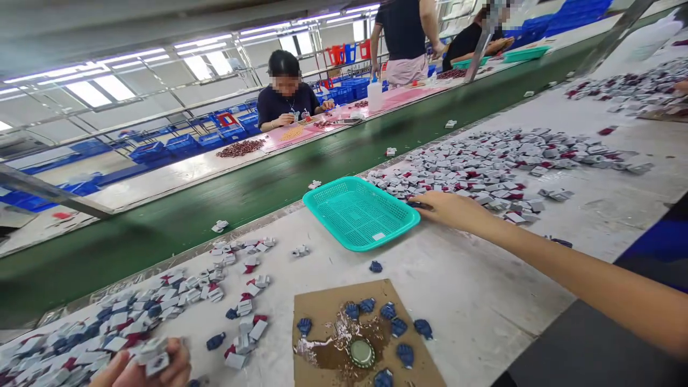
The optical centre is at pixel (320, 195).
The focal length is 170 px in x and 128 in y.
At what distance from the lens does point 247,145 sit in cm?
91.0

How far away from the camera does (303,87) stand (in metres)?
0.996

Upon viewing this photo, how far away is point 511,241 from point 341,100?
4441 millimetres

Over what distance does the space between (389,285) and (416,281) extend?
42 mm

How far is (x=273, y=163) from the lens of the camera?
72.9 cm

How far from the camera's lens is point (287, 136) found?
35.76 inches

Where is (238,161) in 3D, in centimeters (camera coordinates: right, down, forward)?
(-37.4, -20.9, 77.8)

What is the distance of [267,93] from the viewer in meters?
0.991

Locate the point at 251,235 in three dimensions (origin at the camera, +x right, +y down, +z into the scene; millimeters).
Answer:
(-161, 122, 400)

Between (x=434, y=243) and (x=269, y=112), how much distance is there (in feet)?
4.225

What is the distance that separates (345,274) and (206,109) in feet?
20.696

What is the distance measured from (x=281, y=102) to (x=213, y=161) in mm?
653

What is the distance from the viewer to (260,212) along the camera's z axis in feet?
1.568

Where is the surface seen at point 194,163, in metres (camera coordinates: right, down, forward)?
(-0.701, -0.242, 0.944)

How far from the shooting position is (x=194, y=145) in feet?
11.622

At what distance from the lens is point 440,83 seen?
1087mm

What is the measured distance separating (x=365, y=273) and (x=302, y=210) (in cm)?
23.0

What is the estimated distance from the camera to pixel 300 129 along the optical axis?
0.970 metres
